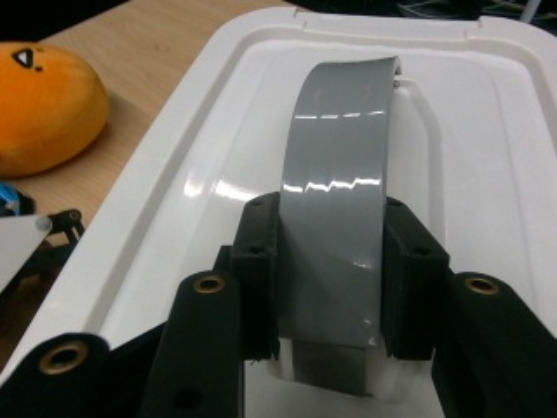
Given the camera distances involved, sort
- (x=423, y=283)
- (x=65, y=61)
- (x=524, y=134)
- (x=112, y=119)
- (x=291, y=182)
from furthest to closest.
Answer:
(x=112, y=119), (x=65, y=61), (x=524, y=134), (x=291, y=182), (x=423, y=283)

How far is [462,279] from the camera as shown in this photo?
0.07 m

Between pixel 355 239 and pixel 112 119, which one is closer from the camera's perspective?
pixel 355 239

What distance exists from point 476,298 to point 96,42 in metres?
0.56

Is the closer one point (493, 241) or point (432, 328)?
point (432, 328)

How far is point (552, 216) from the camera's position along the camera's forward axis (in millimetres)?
132

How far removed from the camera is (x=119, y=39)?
0.50 metres

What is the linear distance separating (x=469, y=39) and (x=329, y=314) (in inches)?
7.42

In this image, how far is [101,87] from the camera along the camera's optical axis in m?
0.35

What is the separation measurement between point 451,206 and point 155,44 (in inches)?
18.21

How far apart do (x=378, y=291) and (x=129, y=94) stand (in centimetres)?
41.3

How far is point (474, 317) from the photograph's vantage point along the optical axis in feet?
0.21

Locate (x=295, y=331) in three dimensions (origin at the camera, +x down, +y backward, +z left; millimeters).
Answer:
(31, -95, -4)

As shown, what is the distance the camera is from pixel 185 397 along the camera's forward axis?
49 mm

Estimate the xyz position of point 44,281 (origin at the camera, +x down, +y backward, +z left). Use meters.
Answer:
(0.055, -0.286, 0.177)

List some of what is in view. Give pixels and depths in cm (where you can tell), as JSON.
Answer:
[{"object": "plush", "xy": [7, 105], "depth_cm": 29.2}, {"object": "grey arched handle", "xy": [338, 157]}]

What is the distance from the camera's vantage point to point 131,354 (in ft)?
0.21

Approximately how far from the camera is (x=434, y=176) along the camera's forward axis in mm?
159
